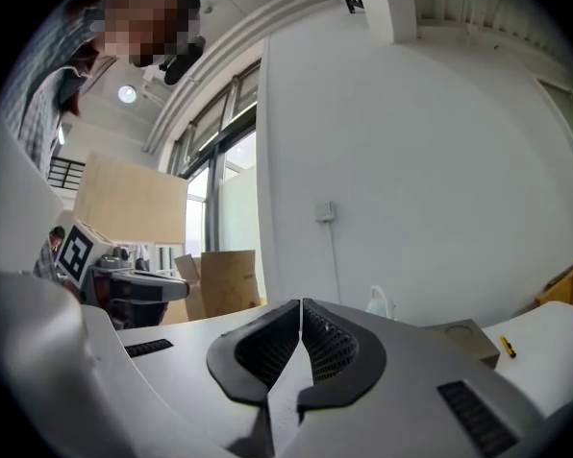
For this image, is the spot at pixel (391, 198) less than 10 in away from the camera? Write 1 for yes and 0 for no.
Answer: 0
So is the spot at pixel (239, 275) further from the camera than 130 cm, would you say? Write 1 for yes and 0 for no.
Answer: 0
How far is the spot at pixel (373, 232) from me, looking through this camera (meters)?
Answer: About 0.493 m
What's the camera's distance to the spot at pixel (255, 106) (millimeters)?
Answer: About 1366 mm
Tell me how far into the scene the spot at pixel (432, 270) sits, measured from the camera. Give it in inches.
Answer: About 14.1 in
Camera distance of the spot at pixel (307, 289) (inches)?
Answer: About 24.4 in
